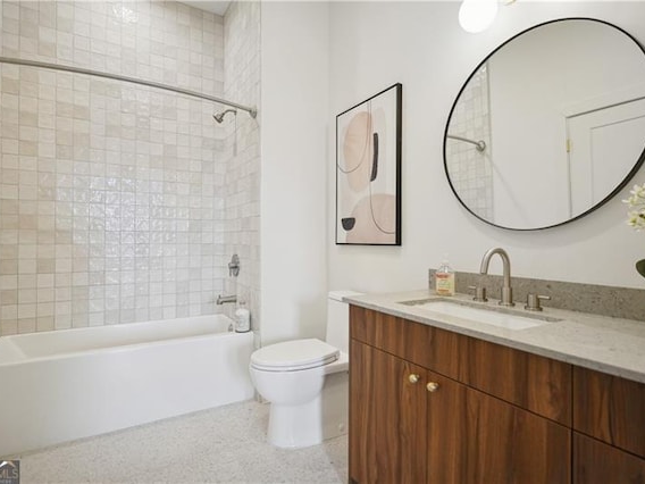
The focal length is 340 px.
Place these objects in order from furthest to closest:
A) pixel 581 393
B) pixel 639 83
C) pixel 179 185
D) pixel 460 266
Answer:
pixel 179 185
pixel 460 266
pixel 639 83
pixel 581 393

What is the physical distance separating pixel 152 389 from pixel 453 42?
8.14 ft

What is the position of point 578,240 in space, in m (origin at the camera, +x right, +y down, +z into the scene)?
(0.89, -0.01, 1.22)

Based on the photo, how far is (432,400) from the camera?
1069mm

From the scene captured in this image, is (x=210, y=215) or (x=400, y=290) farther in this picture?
(x=210, y=215)

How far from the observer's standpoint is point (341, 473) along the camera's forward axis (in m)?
1.57

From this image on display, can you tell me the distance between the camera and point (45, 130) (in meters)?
2.32

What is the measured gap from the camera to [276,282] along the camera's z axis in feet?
7.71

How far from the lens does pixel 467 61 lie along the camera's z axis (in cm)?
158

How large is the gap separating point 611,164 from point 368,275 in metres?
1.30

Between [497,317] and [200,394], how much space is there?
1805 millimetres

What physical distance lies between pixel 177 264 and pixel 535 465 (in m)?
2.60

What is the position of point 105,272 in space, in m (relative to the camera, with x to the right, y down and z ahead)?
(-1.63, 0.22, 2.50)

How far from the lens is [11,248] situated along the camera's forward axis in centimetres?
221

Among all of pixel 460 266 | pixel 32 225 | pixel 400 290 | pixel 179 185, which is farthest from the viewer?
pixel 179 185

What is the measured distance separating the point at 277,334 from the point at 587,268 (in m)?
1.76

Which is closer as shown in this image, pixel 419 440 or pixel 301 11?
pixel 419 440

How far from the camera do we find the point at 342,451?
1749mm

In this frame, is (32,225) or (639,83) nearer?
(639,83)

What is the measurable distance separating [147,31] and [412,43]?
2140 millimetres

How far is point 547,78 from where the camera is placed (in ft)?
4.25

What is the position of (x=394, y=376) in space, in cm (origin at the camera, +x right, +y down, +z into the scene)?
(25, 47, 120)

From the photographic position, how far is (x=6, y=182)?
2200 millimetres
